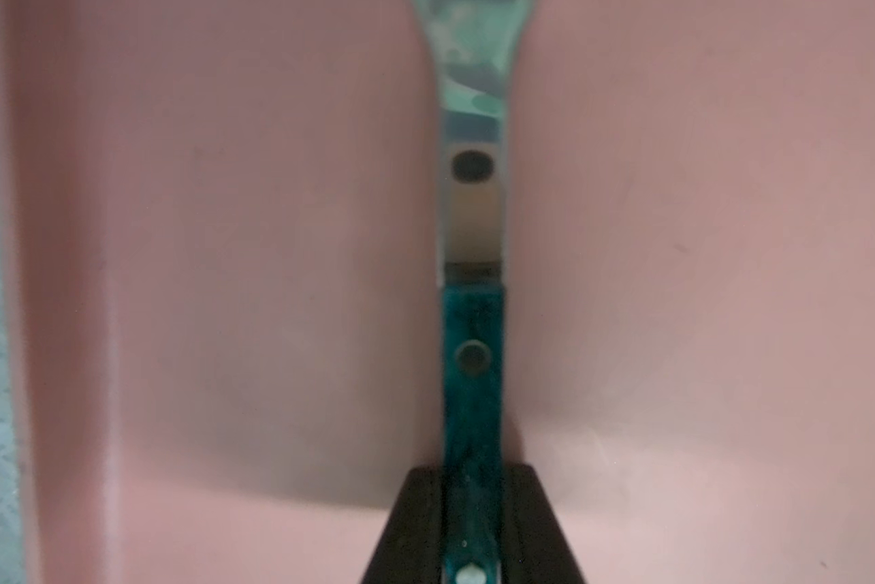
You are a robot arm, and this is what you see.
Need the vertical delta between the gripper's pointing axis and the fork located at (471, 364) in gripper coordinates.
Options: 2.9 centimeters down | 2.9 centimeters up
2.9 centimeters up
